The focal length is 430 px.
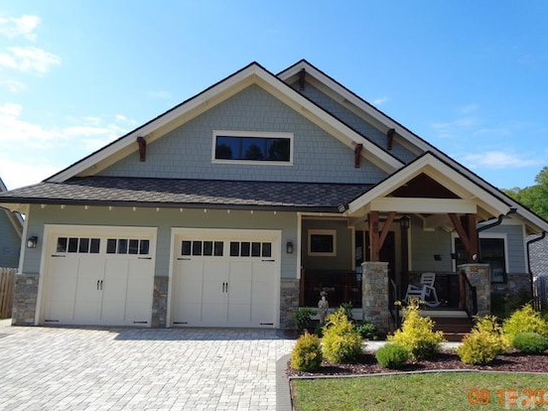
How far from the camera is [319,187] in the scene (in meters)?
13.3

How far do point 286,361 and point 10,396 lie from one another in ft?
13.9

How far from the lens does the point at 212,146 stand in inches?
544

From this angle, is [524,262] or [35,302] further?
[524,262]

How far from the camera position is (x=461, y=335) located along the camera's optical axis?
9.90 metres

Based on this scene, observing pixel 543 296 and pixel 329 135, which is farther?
pixel 543 296

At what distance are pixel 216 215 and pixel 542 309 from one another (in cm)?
1233

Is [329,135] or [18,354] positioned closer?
[18,354]

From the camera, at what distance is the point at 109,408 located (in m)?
5.51

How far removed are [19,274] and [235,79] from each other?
330 inches

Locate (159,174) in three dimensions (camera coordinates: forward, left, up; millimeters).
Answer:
(13698, 3600, 985)

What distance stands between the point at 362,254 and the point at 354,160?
3.32 metres

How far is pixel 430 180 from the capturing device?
10814 mm

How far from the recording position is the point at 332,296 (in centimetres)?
1390

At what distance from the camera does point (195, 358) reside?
8.19m

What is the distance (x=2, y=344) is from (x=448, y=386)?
891cm

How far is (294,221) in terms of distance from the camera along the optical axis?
482 inches

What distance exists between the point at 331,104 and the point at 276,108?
11.6ft

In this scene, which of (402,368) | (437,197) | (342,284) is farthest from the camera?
(342,284)

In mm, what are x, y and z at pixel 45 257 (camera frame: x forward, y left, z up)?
(12164, 6339, -1445)

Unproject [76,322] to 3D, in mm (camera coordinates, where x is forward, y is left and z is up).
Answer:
(12083, 5448, -3229)

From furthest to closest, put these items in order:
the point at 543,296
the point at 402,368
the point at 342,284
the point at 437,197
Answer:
1. the point at 543,296
2. the point at 342,284
3. the point at 437,197
4. the point at 402,368

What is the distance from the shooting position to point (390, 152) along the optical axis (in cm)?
1586
